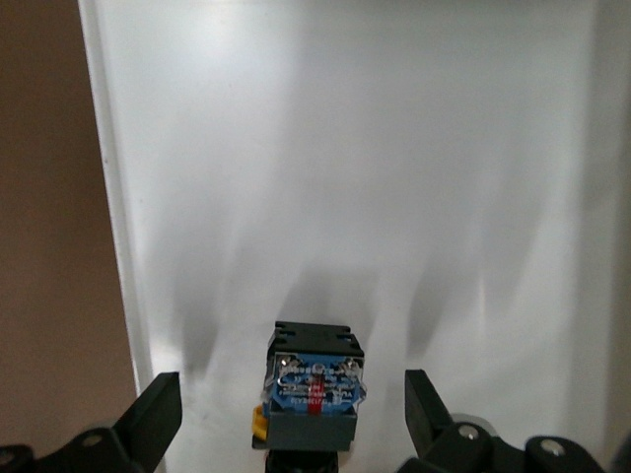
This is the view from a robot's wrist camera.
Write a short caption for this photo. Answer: Small electronic component in a white tray
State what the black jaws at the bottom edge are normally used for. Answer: Gripping and holding objects
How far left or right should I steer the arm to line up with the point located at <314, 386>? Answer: right by 0.9 centimetres
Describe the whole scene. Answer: A mostly empty white tray or surface with a raised edge fills most of the view, with a plain brown area to its left. A small black device with a clear window showing blue and red parts, and a yellow piece on its side, sits near the bottom between two black gripper fingers. Soft shadows fall across the white surface.
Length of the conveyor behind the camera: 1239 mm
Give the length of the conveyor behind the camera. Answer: 1239 mm
